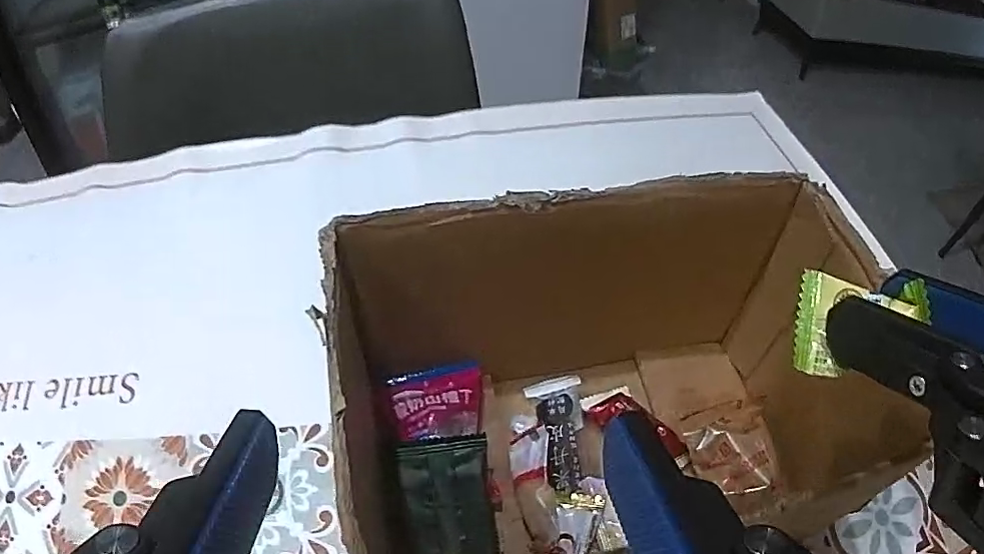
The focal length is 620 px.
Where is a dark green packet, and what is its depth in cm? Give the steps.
Pixel: (438, 475)
Edge pixels: (405, 511), (490, 501)
Apparent size = sqrt((490 - 405)**2 + (511 - 501)**2) = 86 px
True size ~ 4.0 cm
Distance from the camera = focal length * true size / apparent size = 620 * 4.0 / 86 = 28.8 cm
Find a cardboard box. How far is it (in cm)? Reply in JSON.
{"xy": [661, 290], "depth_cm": 30.6}
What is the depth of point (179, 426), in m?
0.35
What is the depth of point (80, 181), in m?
0.51
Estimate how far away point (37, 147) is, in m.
1.38
